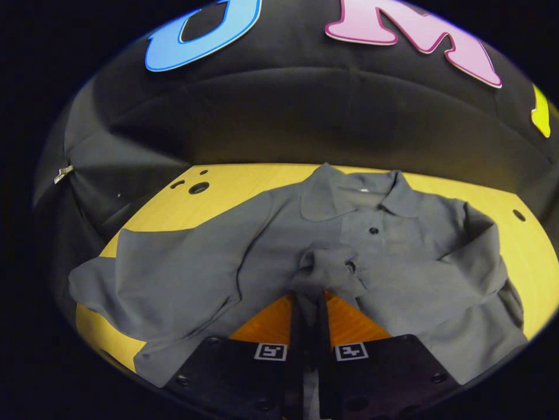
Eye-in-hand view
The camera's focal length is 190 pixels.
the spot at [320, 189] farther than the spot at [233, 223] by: 4.7 cm
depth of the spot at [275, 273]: 19.8 cm
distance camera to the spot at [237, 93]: 28.1 cm
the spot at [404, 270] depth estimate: 16.6 cm
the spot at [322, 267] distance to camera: 18.7 cm
